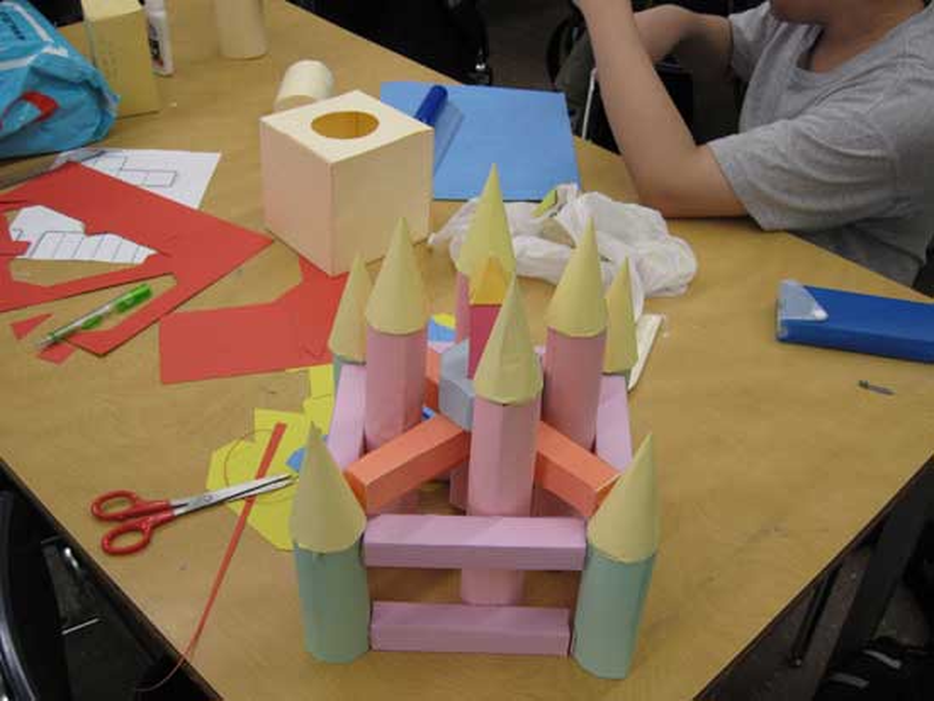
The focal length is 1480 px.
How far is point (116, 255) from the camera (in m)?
1.263
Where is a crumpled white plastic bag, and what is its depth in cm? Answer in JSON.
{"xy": [612, 240], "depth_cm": 128.1}
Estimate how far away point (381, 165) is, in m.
1.235
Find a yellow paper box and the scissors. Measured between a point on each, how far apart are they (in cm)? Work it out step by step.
Yellow paper box: pixel (345, 179), depth ≈ 120.9 cm
Scissors: pixel (163, 511), depth ≈ 100.7 cm
Difference in the image plane ≈ 27.2 cm
Depth difference = 120.9 - 100.7 = 20.2 cm
Straight-line distance = √(difference in the image plane² + depth difference²) = √(27.2² + 20.2²) = 33.9 cm
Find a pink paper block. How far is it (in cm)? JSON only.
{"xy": [476, 542], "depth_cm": 90.8}
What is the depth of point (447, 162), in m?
1.440
